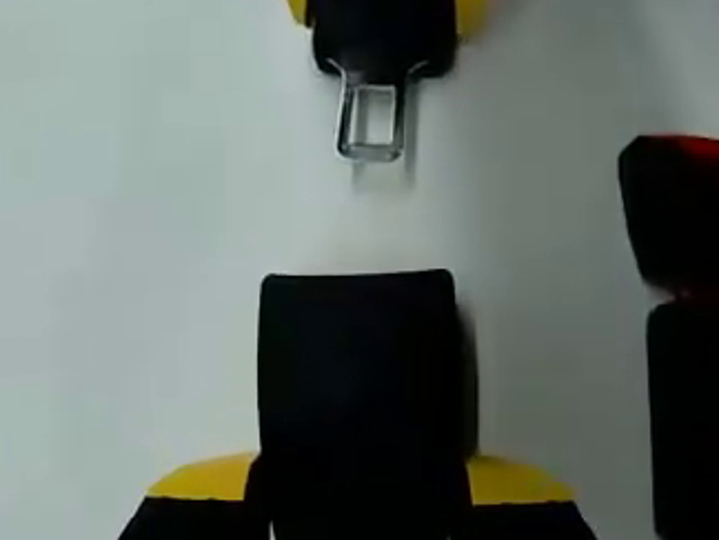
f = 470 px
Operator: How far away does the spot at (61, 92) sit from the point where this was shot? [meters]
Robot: Its depth is about 0.182 m.
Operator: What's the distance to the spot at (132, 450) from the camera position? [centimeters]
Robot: 13.6 cm from the camera.
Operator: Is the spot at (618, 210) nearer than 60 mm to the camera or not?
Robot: Nope.
